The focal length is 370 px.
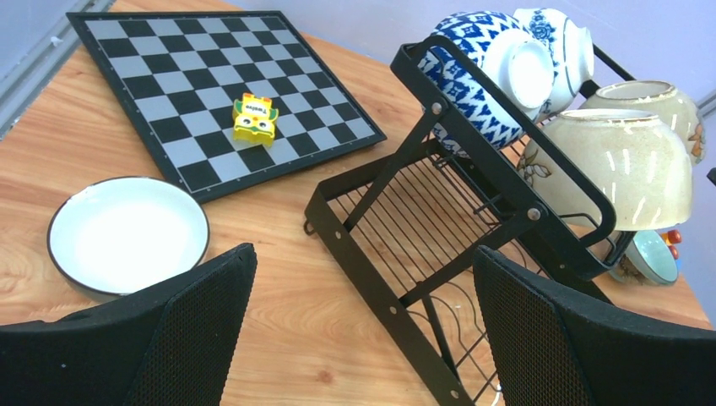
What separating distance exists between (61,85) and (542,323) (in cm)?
53.5

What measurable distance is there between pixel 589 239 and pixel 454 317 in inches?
10.60

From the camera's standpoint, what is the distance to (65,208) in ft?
0.940

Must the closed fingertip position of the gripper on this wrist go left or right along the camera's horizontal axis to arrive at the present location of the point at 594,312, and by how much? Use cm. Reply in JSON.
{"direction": "right", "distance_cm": 5.1}

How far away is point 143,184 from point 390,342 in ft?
0.965

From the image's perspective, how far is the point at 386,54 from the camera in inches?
28.22

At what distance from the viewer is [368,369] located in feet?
1.237

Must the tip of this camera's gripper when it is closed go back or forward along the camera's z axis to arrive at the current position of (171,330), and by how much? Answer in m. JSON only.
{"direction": "back", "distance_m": 0.064}

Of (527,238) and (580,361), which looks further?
(527,238)

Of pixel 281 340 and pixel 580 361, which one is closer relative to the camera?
pixel 580 361

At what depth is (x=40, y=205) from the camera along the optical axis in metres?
0.336

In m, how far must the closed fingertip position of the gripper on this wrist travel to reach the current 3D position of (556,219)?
0.140

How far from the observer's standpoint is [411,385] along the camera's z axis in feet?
1.265

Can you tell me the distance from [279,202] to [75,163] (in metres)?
0.211

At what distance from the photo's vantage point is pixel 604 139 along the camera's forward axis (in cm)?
23.2

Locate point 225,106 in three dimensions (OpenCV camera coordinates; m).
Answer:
(-0.180, -0.129, 0.468)

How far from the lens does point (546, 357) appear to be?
88 mm

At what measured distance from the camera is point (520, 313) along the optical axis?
0.102 m

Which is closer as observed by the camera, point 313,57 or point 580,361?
point 580,361

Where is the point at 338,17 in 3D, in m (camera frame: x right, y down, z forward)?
(-0.048, -0.343, 0.658)

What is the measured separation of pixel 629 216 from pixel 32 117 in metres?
0.546

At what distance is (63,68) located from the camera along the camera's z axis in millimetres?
424

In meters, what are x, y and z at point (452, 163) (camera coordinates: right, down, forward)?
(0.144, -0.070, 0.598)

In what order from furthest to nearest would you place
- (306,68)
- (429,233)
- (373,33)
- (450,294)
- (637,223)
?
(373,33) > (306,68) > (429,233) > (450,294) > (637,223)

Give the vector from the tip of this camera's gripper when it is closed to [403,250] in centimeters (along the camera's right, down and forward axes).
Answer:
(5.2, 4.0, 33.4)

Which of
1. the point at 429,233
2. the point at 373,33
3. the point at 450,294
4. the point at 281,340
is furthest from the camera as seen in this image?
the point at 373,33

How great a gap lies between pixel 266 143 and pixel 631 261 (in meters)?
0.589
